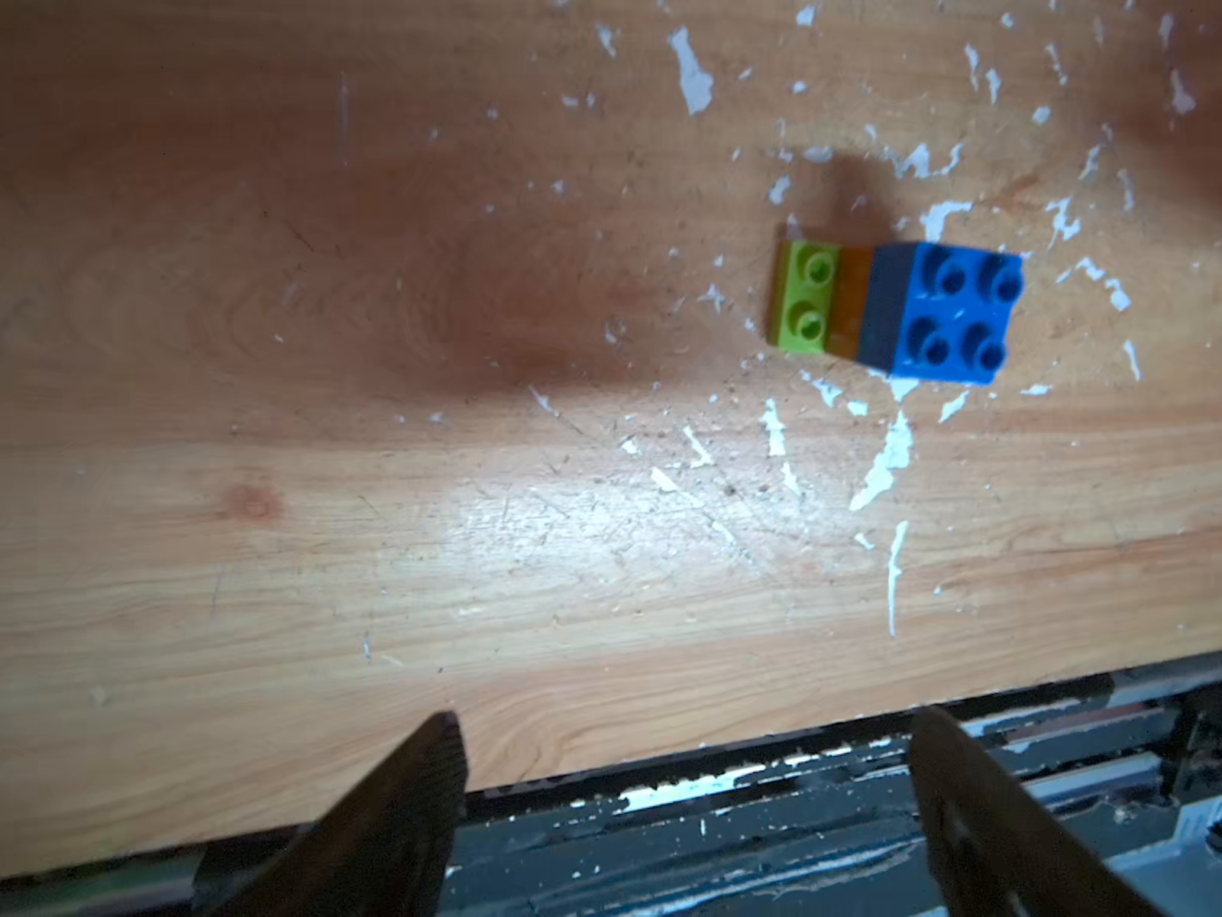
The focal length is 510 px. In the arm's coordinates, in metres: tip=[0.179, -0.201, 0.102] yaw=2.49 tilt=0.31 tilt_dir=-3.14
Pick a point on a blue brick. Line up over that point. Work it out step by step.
Blue brick: pixel (955, 309)
Going straight down, the gripper lands at: (618, 524)
Gap right in the picture ≈ 0.081 m
Gap up in the picture ≈ 0.069 m
Picture right, in the arm's axes = (cos(yaw), sin(yaw)) = (cos(2.49), sin(2.49)) = (-0.795, 0.606)
Picture up, in the arm's axes = (-sin(yaw), cos(yaw)) = (-0.606, -0.795)
Move = gap right * picture right + gap up * picture up = 0.081 * (-0.795, 0.606) + 0.069 * (-0.606, -0.795) = (-0.106, -0.006) m
Goal = tip + move = (0.179, -0.201) + (-0.106, -0.006) = (0.073, -0.207) m
Distance to move = sqrt((-0.106)^2 + (-0.006)^2) = 0.106 m
Lined up already (within 0.02 m)? 0.106 >= 0.02, so no
